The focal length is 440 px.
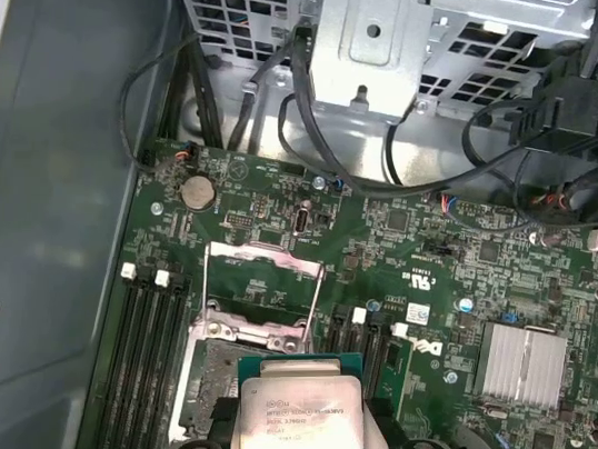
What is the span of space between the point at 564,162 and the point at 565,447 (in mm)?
171

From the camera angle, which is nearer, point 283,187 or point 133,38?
point 133,38

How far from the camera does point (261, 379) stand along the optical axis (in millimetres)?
154

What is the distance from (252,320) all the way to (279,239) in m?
0.052

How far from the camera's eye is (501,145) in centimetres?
29.5

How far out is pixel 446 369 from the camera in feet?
0.865

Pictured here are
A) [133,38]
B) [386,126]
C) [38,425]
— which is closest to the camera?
[38,425]

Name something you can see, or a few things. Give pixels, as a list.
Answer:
- cpu cover [263,257]

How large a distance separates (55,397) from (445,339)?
0.221 meters

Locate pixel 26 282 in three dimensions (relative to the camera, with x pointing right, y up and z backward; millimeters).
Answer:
(-114, -24, -177)

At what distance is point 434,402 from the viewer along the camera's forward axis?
0.261 m

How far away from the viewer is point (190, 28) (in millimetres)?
265

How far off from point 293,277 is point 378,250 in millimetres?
54

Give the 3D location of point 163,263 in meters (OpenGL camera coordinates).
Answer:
(-0.082, -0.024, -0.264)

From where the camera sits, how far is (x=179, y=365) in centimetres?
25.8

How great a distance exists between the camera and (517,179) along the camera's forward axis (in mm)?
270

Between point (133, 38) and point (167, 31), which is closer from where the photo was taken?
point (133, 38)

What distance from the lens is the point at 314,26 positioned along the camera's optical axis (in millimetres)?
219
